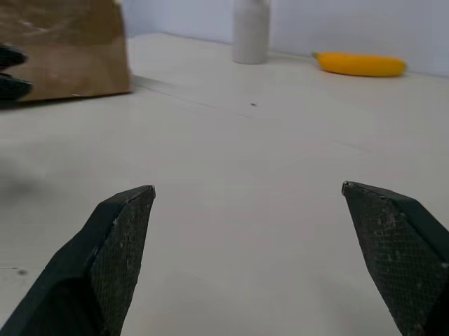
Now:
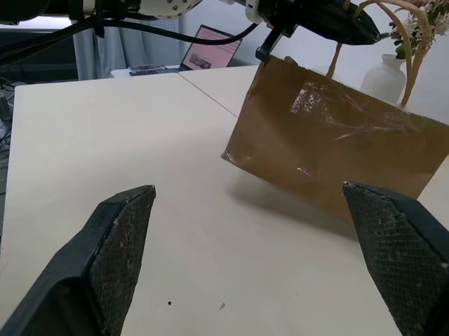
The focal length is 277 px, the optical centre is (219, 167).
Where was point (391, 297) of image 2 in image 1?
on the gripper
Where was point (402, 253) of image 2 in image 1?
on the gripper
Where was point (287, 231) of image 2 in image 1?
[186, 160]
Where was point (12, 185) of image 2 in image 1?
out of view
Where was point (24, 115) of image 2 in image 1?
out of view
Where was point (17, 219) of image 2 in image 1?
out of view
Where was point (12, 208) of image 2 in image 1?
out of view
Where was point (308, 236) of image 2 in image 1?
[212, 159]
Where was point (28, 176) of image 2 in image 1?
out of view
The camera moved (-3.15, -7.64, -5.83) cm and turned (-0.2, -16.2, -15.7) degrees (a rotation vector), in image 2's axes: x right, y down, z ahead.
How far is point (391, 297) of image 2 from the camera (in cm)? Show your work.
Same point in image 1: it moves with the camera, so can't triangulate
Depth by eye ≈ 7.3 cm
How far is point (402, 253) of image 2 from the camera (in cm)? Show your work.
Same point in image 1: it moves with the camera, so can't triangulate
Depth by eye ≈ 6.9 cm
